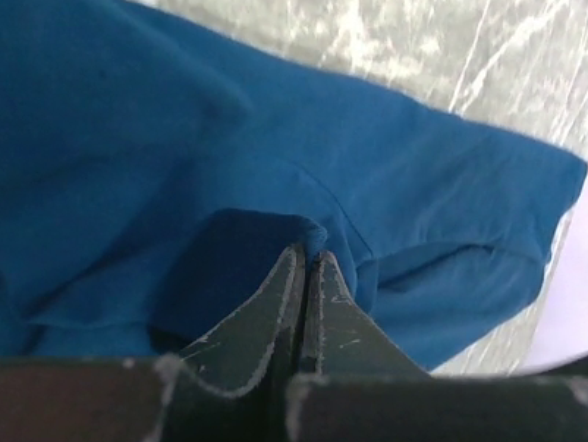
Q: The navy cloth at (163,132) — depth?
1: 19 cm
2: 4 cm
3: 2 cm
4: 9 cm
A: 1
Q: The spot at (34,118) — depth?
1: 30 cm
2: 9 cm
3: 5 cm
4: 16 cm
A: 4
Q: The spot at (560,77) — depth?
1: 106 cm
2: 24 cm
3: 222 cm
4: 50 cm
A: 4
